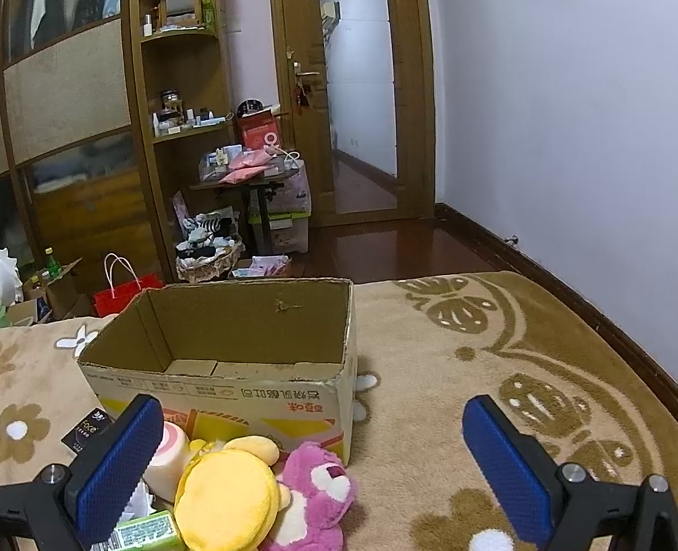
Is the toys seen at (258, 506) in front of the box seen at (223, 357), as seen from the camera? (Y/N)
Y
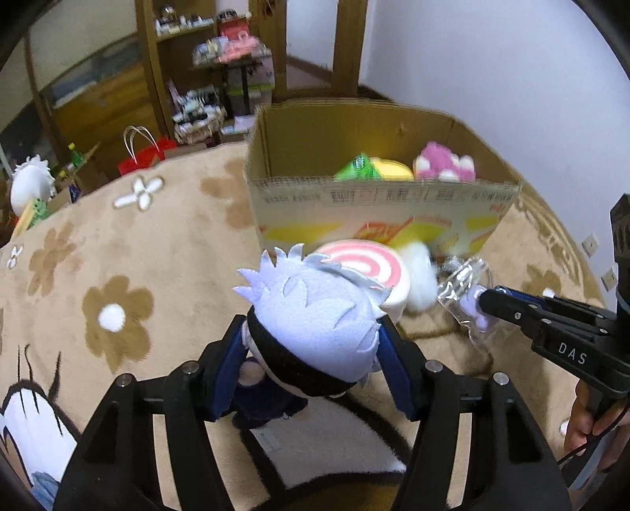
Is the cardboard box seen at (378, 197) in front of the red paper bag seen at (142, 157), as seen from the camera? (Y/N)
Y
